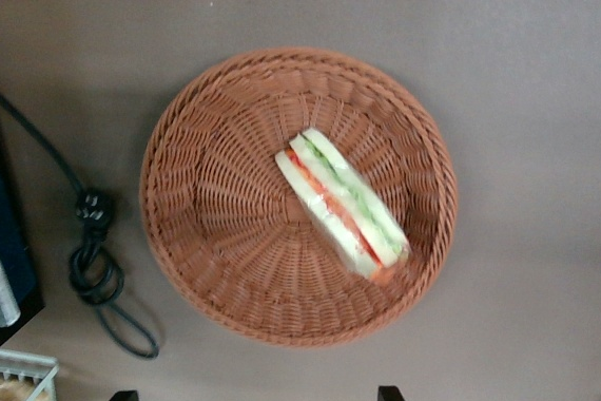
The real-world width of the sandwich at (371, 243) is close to 5 cm.
